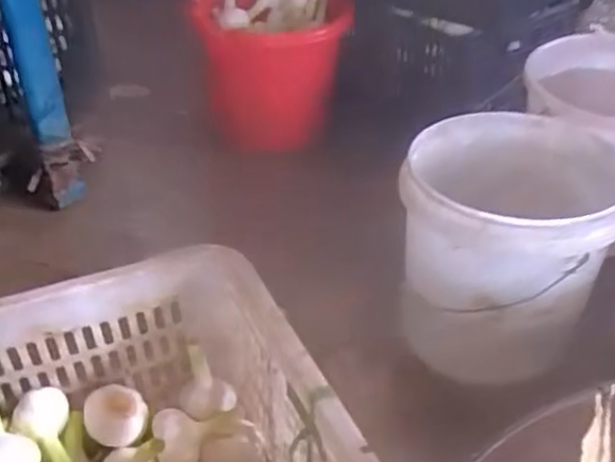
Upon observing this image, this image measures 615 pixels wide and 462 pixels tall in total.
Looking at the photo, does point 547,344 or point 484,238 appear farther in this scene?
point 547,344

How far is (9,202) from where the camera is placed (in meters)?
1.173

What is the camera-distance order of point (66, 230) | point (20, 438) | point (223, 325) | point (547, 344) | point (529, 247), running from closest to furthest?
point (20, 438), point (223, 325), point (529, 247), point (547, 344), point (66, 230)

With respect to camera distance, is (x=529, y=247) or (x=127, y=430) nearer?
(x=127, y=430)

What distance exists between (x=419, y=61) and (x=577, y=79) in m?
0.299

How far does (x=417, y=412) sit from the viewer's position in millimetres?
844

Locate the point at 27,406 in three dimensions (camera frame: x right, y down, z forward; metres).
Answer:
(-0.246, 0.154, 0.603)

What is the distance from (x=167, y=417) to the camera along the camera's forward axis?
61.9cm

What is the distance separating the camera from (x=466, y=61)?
1297 mm

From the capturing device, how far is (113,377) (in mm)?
658

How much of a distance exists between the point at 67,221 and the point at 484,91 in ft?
2.526

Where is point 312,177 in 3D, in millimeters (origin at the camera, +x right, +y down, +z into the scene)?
(8, -89, 1237)

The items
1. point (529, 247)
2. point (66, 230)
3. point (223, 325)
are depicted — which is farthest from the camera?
point (66, 230)

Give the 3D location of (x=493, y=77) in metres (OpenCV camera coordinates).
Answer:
(0.331, -0.269, 1.309)

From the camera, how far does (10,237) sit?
114.6 cm

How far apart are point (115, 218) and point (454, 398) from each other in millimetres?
671

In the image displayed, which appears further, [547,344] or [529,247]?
[547,344]

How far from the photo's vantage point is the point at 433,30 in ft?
4.112

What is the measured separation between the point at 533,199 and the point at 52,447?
2.316 ft

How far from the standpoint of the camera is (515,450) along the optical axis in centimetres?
62.0

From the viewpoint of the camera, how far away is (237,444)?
2.125 feet

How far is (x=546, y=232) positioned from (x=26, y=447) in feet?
1.744

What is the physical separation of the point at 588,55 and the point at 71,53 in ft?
2.854
